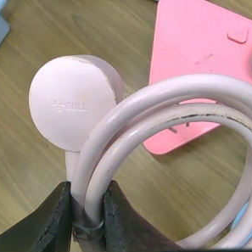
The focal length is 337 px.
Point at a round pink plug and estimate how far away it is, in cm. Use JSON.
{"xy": [75, 101], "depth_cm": 12.6}
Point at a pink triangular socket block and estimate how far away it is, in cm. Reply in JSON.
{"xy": [209, 58], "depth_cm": 26.6}
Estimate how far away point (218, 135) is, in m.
0.291
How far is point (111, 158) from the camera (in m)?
0.121
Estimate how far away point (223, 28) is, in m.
0.263
